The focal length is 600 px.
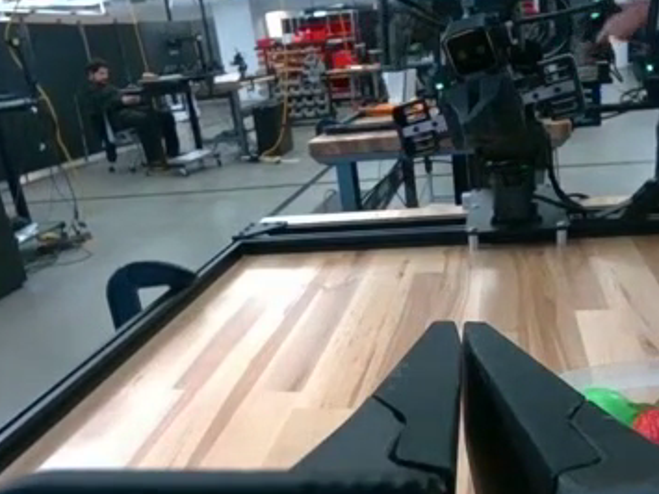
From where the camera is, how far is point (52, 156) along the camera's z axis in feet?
16.604

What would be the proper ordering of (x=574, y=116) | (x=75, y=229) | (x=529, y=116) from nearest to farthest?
(x=574, y=116) < (x=529, y=116) < (x=75, y=229)

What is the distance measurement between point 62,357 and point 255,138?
3.272m

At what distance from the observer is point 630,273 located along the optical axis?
0.576 metres

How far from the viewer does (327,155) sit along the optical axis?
1.798 m

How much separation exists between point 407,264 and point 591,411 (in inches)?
24.70

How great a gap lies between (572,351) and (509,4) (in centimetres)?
32.9

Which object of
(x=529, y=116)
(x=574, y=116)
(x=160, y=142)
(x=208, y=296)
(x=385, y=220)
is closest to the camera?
(x=574, y=116)

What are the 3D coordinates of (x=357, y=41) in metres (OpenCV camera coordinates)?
(0.242, -1.678, 4.936)

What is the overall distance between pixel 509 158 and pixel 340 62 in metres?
4.543

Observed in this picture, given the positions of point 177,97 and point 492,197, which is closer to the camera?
point 492,197

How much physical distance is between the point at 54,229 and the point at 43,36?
1.762m

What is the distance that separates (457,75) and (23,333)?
9.382ft

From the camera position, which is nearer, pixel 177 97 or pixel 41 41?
pixel 41 41

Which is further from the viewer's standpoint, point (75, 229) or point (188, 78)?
point (188, 78)

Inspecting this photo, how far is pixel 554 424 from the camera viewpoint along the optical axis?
6.5 cm

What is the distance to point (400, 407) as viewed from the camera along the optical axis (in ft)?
0.234

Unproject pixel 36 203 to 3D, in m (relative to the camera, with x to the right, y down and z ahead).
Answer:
(-2.212, -0.334, 4.940)

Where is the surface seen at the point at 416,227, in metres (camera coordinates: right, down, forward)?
(0.117, -0.026, 0.789)

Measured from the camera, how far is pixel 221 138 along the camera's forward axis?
5.596 m

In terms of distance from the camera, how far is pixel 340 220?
866mm

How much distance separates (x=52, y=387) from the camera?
1.672ft

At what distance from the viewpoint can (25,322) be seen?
306.0 cm
